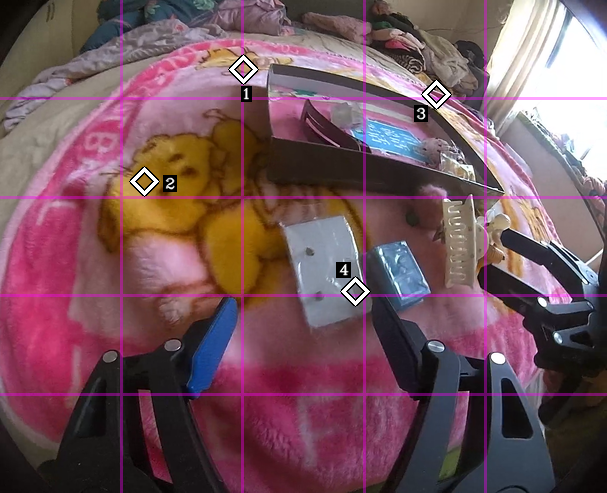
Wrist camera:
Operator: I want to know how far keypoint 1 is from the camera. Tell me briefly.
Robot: 32.7 cm from the camera.
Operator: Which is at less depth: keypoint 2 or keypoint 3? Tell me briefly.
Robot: Going with keypoint 2.
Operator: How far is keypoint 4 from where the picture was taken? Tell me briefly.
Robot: Around 13.5 cm.
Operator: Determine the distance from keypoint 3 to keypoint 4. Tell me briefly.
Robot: approx 86.7 cm
